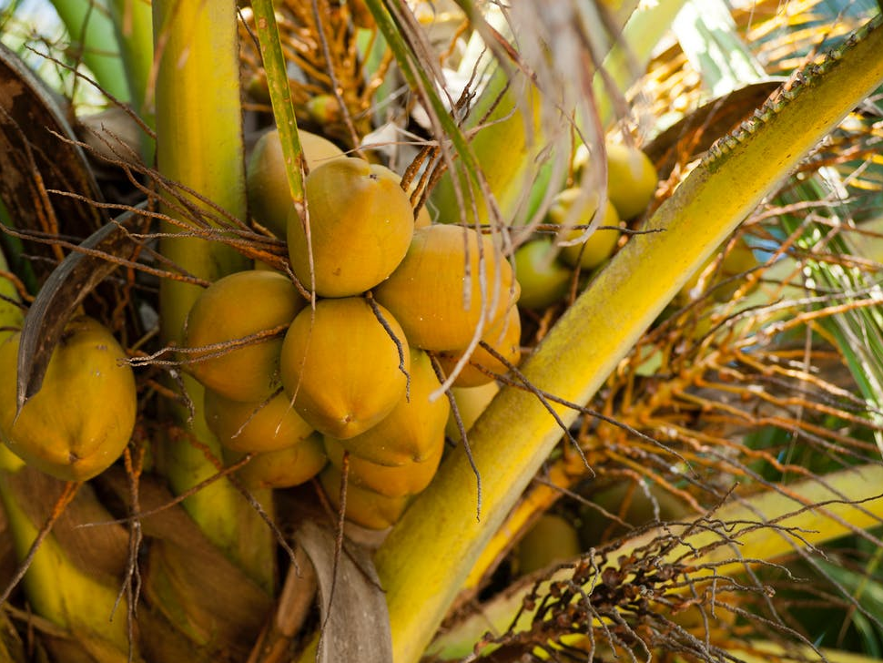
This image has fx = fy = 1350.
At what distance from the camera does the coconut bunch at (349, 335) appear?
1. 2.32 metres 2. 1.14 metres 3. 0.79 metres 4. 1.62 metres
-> 4.
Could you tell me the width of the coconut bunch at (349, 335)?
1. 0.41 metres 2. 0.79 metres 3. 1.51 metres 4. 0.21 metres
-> 1.
